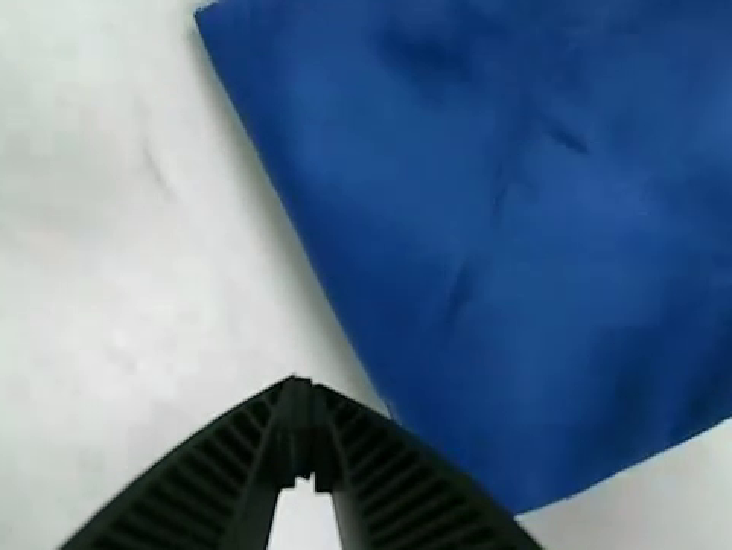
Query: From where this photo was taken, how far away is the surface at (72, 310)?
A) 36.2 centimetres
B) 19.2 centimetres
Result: B
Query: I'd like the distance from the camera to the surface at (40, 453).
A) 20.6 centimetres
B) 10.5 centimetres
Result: A
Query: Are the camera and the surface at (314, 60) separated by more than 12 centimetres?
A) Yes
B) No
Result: A
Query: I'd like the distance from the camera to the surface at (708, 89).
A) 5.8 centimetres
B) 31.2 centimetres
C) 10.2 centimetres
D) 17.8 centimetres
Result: D
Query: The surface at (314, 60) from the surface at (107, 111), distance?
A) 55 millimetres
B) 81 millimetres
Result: A
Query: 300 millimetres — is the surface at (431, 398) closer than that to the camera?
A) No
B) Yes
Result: B
